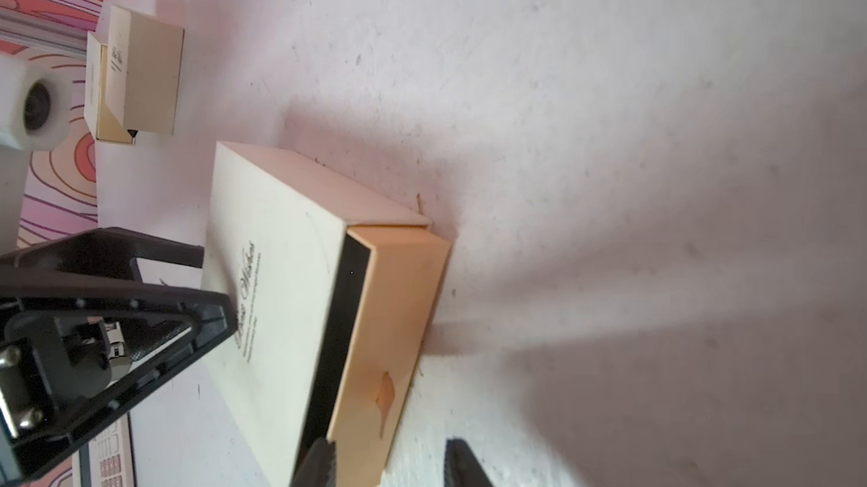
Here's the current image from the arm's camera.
Query: gap between jaw tips and the box seen at (146,42), in millimeters? Return JSON.
Result: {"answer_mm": 328}
